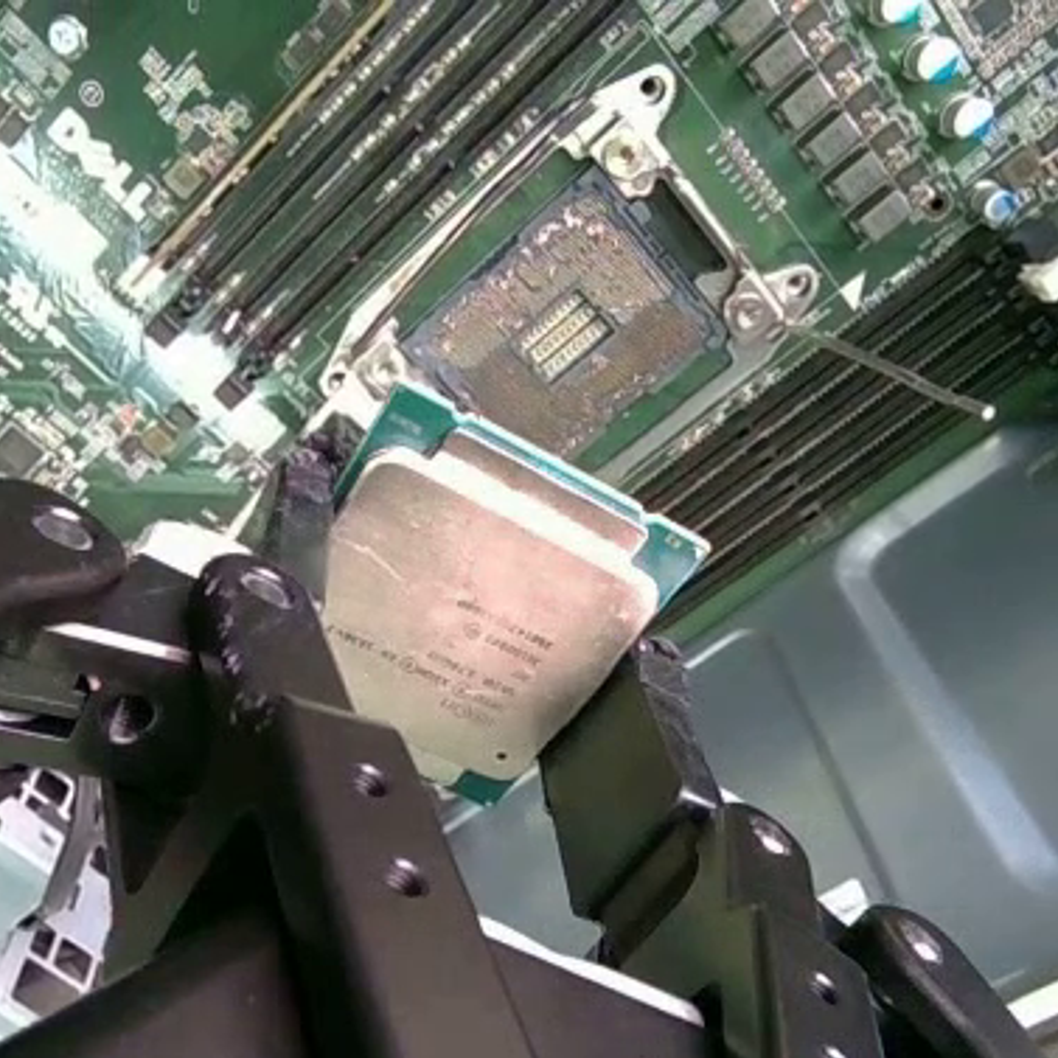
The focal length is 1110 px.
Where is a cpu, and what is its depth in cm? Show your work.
Pixel: (489, 601)
Edges: (333, 528), (602, 678)
Span in the image = √((602 - 333)² + (678 - 528)²) = 308 px
True span ≈ 4.2 cm
Distance = focal length · true span / span in the image = 1110 · 4.2 / 308 = 15.1 cm
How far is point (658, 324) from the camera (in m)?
0.259
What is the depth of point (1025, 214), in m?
0.243
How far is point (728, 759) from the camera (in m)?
0.270
